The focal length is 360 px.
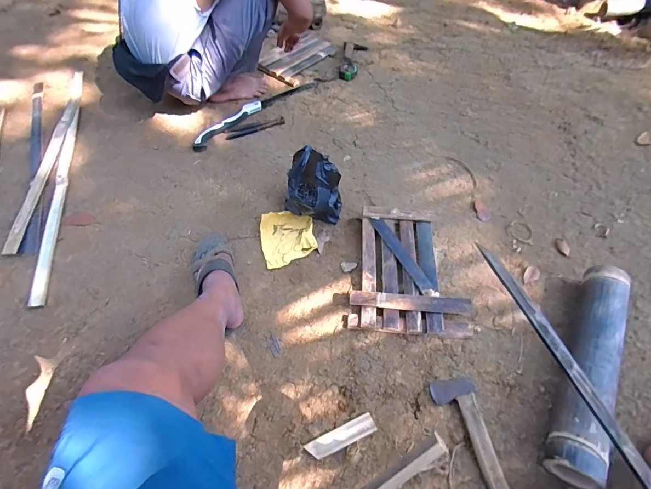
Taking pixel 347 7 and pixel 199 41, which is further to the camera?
pixel 347 7

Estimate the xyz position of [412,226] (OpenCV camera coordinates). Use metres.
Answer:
(0.241, -0.049, 0.986)

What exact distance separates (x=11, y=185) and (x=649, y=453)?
69.86 inches

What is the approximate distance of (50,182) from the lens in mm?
1138

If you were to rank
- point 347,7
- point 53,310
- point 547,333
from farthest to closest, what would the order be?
point 347,7, point 53,310, point 547,333

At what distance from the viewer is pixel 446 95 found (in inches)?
56.29

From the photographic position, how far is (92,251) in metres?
1.01

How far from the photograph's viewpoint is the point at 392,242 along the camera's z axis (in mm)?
947

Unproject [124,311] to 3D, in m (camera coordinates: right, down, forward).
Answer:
(-0.505, 0.167, 0.899)

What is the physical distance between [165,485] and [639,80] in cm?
210.9

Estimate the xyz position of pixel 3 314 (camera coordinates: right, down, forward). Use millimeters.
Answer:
(-814, 176, 902)

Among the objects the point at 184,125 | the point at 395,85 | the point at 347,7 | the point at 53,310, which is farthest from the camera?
the point at 347,7

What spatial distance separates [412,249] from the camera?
37.67 inches

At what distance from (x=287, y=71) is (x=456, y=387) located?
1.35 meters

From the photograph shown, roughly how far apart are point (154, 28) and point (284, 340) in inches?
40.24

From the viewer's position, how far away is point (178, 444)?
392 millimetres

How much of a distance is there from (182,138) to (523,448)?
1.31m

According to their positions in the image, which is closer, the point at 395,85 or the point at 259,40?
the point at 259,40

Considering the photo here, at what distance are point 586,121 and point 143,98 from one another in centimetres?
168.7

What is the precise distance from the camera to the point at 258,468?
0.70m

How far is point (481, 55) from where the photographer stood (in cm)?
165.0

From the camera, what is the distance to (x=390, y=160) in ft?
3.88
